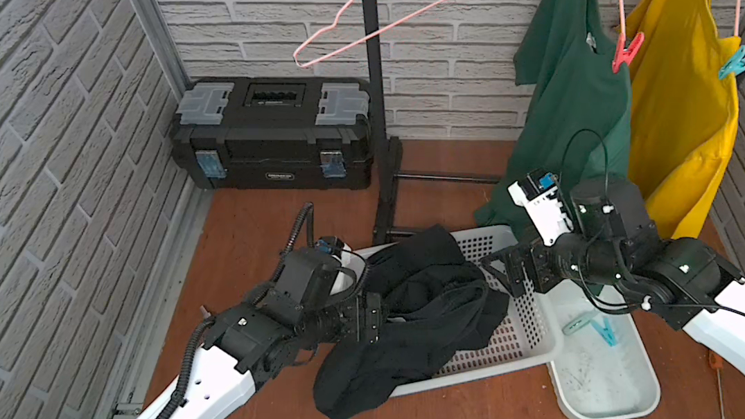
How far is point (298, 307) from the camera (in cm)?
57.7
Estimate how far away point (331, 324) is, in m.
0.66
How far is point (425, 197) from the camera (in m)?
1.13
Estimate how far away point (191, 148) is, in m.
1.01
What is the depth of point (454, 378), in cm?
77.1
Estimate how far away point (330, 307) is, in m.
0.68
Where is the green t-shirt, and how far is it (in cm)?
(571, 88), 72.9 cm
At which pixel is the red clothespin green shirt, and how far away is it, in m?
(626, 53), 0.572 m
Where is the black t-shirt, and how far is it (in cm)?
(424, 289), 88.5 cm
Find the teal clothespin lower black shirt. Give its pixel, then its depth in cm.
(603, 325), 93.3 cm
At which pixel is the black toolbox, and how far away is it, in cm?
(277, 133), 100.7 cm
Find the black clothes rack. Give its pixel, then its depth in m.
(390, 176), 1.115 m
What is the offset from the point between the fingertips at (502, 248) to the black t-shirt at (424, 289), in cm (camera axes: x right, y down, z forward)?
-11.2, 9.0, 16.3
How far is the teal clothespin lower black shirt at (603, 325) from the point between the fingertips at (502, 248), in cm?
34.8
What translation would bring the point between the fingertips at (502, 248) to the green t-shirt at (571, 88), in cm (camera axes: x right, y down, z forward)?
10.1, -23.2, 0.7
